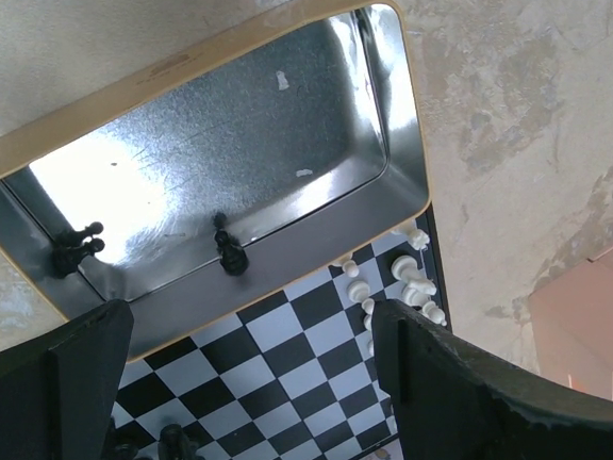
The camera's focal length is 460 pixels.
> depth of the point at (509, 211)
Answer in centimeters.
35.4 centimeters
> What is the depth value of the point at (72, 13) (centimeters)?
18.6 centimeters
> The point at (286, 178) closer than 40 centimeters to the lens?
yes
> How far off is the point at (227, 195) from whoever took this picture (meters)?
0.253 meters
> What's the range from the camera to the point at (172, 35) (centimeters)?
20.4 centimeters
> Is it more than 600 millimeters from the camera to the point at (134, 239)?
no
